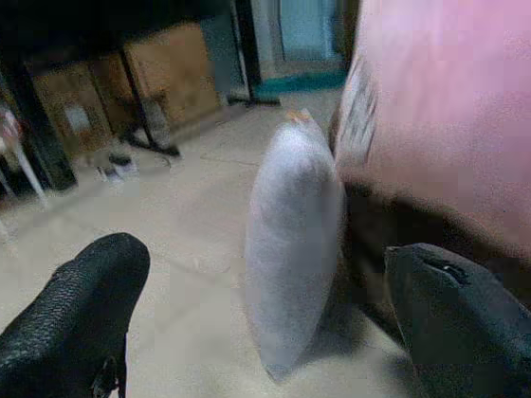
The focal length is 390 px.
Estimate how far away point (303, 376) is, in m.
0.660
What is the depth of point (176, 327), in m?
0.811
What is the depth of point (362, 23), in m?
0.531
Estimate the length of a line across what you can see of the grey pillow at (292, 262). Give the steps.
True size ~ 46.5 cm
Edge pixels: (284, 378), (304, 109)
Apparent size = sqrt((304 - 284)**2 + (378 - 109)**2) = 270 px
